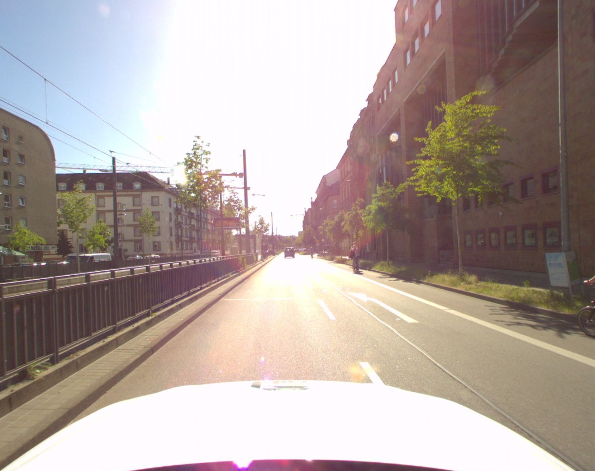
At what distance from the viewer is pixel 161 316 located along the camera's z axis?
22.1 feet

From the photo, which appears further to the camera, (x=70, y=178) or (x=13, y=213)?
(x=70, y=178)

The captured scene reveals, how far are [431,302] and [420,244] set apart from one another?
19614 mm

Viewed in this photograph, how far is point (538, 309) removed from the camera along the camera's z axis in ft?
28.2

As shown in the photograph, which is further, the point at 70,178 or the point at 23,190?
the point at 70,178

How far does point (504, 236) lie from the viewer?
16.4 m

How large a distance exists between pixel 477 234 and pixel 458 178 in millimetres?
6978

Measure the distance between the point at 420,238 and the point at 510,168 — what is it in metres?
13.2

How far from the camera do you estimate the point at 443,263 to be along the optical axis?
2279 cm

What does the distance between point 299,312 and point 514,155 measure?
1278 cm

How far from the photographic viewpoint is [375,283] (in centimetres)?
1528

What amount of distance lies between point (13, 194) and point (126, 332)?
1932 inches

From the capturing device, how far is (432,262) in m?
26.5

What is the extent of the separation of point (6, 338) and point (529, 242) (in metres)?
17.2

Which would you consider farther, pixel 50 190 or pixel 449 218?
pixel 50 190

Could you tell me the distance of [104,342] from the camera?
4586 mm

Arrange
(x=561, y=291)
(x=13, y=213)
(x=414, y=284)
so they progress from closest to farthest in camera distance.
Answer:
(x=561, y=291) → (x=414, y=284) → (x=13, y=213)

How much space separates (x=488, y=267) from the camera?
58.4 feet

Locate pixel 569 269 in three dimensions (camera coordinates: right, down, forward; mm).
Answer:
(6831, 867, 9251)

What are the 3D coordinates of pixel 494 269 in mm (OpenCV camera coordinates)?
(9342, 1629, 17216)

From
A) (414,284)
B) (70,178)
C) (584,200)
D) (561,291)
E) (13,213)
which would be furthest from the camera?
(70,178)

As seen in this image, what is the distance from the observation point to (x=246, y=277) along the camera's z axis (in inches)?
701

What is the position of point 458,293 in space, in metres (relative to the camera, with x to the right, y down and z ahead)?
(5.40, 1.95, 12.09)
